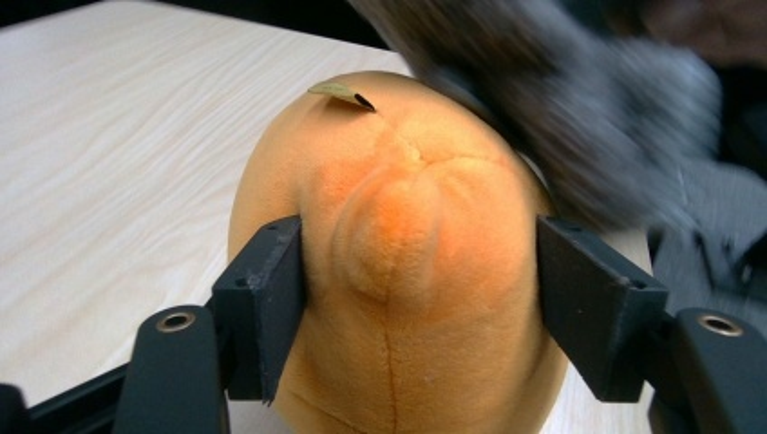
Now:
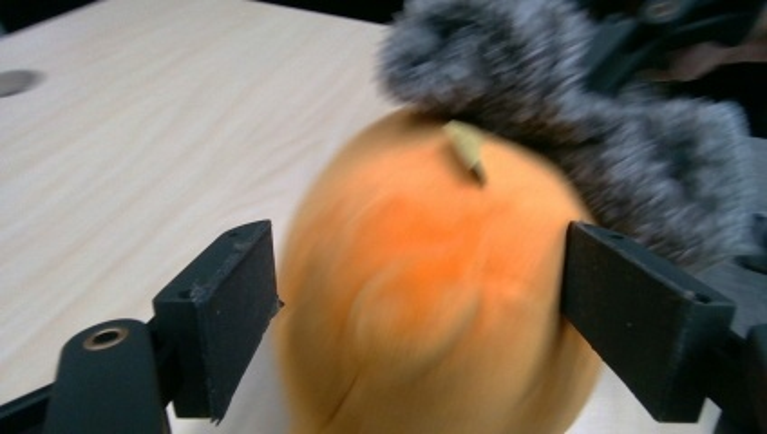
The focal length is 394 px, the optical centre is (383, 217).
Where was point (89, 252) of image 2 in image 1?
[16, 266]
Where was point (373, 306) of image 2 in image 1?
moved
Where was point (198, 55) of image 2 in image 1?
[165, 66]
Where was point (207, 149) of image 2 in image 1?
[164, 159]
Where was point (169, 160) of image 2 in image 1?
[121, 169]
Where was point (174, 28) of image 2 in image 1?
[143, 39]
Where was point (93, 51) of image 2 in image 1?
[52, 59]
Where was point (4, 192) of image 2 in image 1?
out of view
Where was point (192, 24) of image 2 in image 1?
[162, 37]
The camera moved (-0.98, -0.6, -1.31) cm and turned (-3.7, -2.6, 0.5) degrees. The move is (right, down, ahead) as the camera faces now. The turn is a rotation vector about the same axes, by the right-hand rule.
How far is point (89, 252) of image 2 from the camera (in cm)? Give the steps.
Match in image 1: (16, 266)
Lens distortion: small
With the camera's turn undone = (16, 266) rotated by (3.7, 2.6, -0.5) degrees = (50, 242)
Disparity in x = 50 − 89 = -39 px
Pixels from centre = 50 − 383 = -333 px
Depth = (focal length × move right − pixels from centre × move ahead) ÷ disparity = (394 × (-0.98) − (-333) × (-1.31)) ÷ (-39) = (-386.12 − 436.23) ÷ (-39) = -822.35 ÷ (-39) = 21.1 cm
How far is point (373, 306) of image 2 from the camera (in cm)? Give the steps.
Match in image 1: it moved, so can't triangulate
Depth ≈ 7.5 cm
